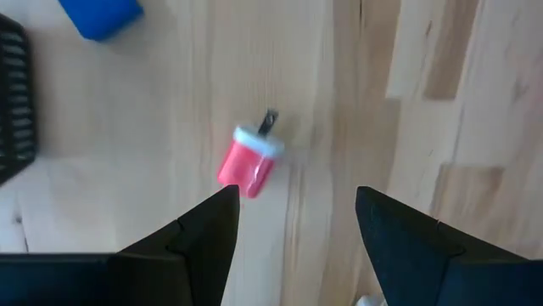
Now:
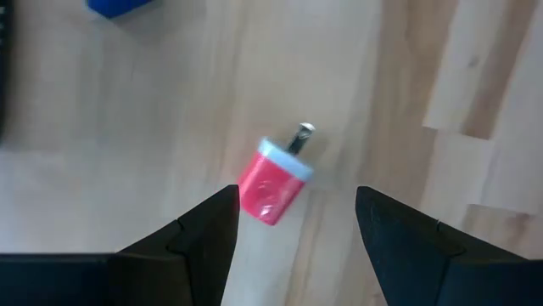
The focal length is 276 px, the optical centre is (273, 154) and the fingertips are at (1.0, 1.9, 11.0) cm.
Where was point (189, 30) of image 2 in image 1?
[166, 40]
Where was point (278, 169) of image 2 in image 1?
[251, 152]
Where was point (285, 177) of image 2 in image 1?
[258, 157]
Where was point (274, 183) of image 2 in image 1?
[249, 163]
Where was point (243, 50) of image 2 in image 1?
[212, 49]
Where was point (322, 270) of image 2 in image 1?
[310, 235]
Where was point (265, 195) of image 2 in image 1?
[243, 174]
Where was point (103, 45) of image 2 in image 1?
[100, 65]
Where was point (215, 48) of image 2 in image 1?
[189, 52]
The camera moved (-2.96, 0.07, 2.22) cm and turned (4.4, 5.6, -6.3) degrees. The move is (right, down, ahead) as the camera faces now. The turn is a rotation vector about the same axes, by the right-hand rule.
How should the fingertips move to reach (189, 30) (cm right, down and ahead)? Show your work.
In image 1: (166, 40)
Lens distortion: small
Without the rotation = (166, 40) rotated by (-4.4, -5.6, 6.3) degrees = (150, 47)
Shift in x = 150 − 189 = -39 px
Pixels from centre = 150 − 273 = -123 px
Depth = (focal length × move right − pixels from centre × move ahead) ÷ shift = (276 × (-2.96) − (-123) × 2.22) ÷ (-39) = (-816.96 − (-273.06)) ÷ (-39) = -543.9 ÷ (-39) = 13.9 cm
Right of the camera = (x − centre x) × depth ÷ focal length = (189 − 273) × 13.9 ÷ 276 = -4.2 cm
Down from the camera = (y − centre y) × depth ÷ focal length = (30 − 154) × 13.9 ÷ 276 = -6.2 cm
Offset = (right, down, depth) − fingertips = (-4.2, -6.2, 13.9) − (1.0, 1.9, 11.0) = (-5.2, -8.1, 2.9) cm
Between the fingers? no
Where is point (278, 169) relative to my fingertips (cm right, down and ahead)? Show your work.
In image 1: (251, 152)
Lens distortion: small
Without the rotation = (251, 152) rotated by (-4.4, -5.6, 6.3) degrees = (223, 169)
Shift in x = 223 − 278 = -55 px
Pixels from centre = 223 − 273 = -50 px
Depth = (focal length × move right − pixels from centre × move ahead) ÷ shift = (276 × (-2.96) − (-50) × 2.22) ÷ (-55) = (-816.96 − (-111)) ÷ (-55) = -705.96 ÷ (-55) = 12.8 cm
Right of the camera = (x − centre x) × depth ÷ focal length = (278 − 273) × 12.8 ÷ 276 = 0.2 cm
Down from the camera = (y − centre y) × depth ÷ focal length = (169 − 154) × 12.8 ÷ 276 = 0.7 cm
Offset = (right, down, depth) − fingertips = (0.2, 0.7, 12.8) − (1.0, 1.9, 11.0) = (-0.8, -1.2, 1.8) cm
Between the fingers? no
